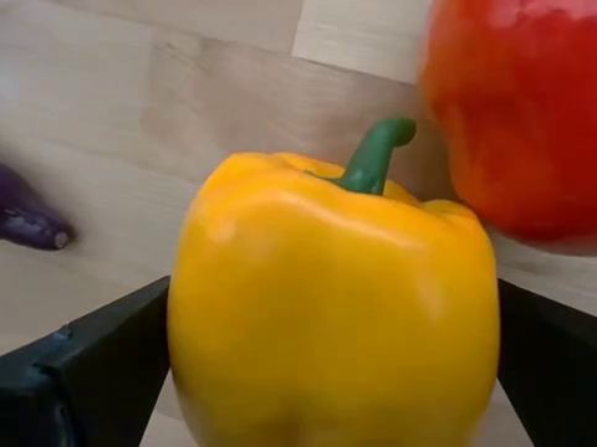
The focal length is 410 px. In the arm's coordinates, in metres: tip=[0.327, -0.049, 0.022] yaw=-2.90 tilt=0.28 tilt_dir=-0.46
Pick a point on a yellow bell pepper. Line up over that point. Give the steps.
Yellow bell pepper: at (327, 309)
Spot straight below the gripper: (334, 294)
Error right in the picture ≈ 0.002 m
Error up in the picture ≈ 0.010 m (measured parallel to the ground, though from here the point appears below the landing spot)
Picture right, in the arm's axes = (cos(yaw), sin(yaw)) = (cos(-2.90), sin(-2.90)) = (-0.971, -0.239)
Picture up, in the arm's axes = (-sin(yaw), cos(yaw)) = (0.239, -0.971)
Move = error right * picture right + error up * picture up = 0.002 * (-0.971, -0.239) + 0.010 * (0.239, -0.971) = (0.000, -0.010) m
Goal = tip + move = (0.327, -0.049) + (0.000, -0.010) = (0.327, -0.059) m
Distance to move = sqrt(0.000^2 + (-0.010)^2) = 0.010 m
Lined up already (within 0.02 m)? 0.010 < 0.02, so yes
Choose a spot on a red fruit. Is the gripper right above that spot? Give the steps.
Red fruit: at (557, 112)
Spot straight below the gripper: (334, 294)
Error right in the picture ≈ 0.041 m
Error up in the picture ≈ 0.045 m
Picture right, in the arm's axes = (cos(yaw), sin(yaw)) = (cos(-2.90), sin(-2.90)) = (-0.971, -0.239)
Picture up, in the arm's axes = (-sin(yaw), cos(yaw)) = (0.239, -0.971)
Move = error right * picture right + error up * picture up = 0.041 * (-0.971, -0.239) + 0.045 * (0.239, -0.971) = (-0.029, -0.053) m
Goal = tip + move = (0.327, -0.049) + (-0.029, -0.053) = (0.298, -0.102) m
Distance to move = sqrt((-0.029)^2 + (-0.053)^2) = 0.060 m
Lined up (within 0.02 m)? 0.060 >= 0.02, so no
